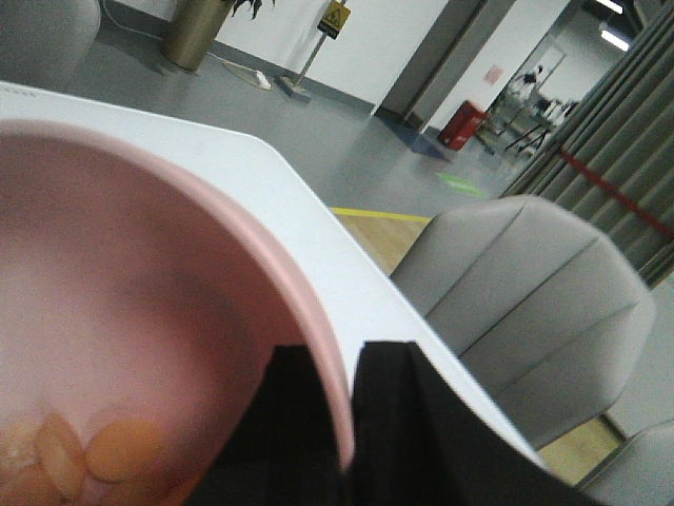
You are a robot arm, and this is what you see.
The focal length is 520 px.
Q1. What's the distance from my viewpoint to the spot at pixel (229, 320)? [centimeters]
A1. 15.0 centimeters

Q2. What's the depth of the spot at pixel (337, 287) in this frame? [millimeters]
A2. 625 millimeters

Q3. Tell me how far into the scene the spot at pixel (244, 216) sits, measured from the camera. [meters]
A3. 0.110 meters

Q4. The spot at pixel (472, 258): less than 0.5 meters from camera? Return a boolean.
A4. False

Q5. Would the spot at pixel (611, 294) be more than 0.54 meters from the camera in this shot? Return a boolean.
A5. True

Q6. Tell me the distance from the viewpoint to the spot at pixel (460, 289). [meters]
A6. 1.133 meters

